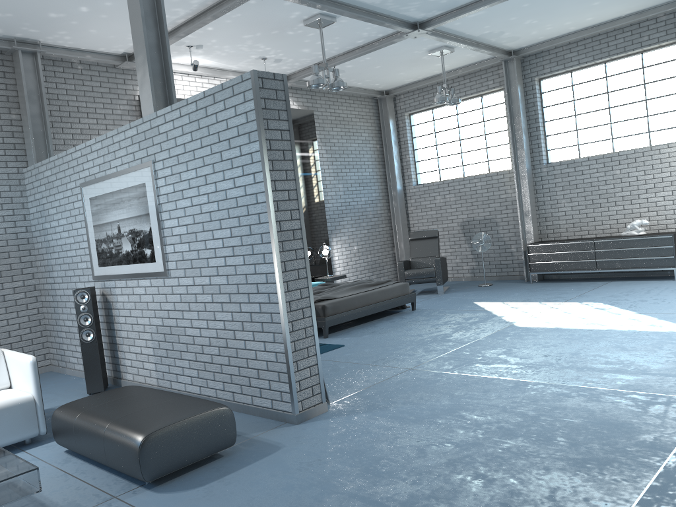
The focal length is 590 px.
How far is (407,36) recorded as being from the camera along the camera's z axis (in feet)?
26.8

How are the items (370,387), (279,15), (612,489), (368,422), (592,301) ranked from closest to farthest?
(612,489) < (368,422) < (370,387) < (279,15) < (592,301)

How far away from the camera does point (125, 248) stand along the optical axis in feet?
18.2

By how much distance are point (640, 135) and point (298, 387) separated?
7.70 metres

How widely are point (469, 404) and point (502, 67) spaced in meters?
7.97

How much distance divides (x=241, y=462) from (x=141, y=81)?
11.0 feet

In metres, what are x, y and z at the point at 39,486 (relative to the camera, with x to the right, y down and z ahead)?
(-1.55, 1.21, 3.05)

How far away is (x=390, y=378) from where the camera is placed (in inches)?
199

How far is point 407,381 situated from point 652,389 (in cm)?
182

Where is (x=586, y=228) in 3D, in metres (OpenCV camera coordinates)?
(4.16, -0.43, 9.79)

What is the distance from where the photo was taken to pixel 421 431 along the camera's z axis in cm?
373

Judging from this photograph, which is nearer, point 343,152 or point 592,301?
point 592,301

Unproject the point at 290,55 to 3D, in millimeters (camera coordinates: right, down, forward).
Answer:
(-720, -2985, 8808)

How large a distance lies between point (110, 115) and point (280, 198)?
16.1 ft

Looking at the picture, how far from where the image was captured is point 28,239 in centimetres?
713

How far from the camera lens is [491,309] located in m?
7.89

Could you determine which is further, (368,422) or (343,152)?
(343,152)

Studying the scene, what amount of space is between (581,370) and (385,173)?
319 inches

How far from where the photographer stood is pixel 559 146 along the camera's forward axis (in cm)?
1015

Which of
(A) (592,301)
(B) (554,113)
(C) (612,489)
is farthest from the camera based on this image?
(B) (554,113)

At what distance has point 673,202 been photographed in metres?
8.88

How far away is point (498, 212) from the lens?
10853 millimetres

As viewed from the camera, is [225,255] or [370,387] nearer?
[225,255]
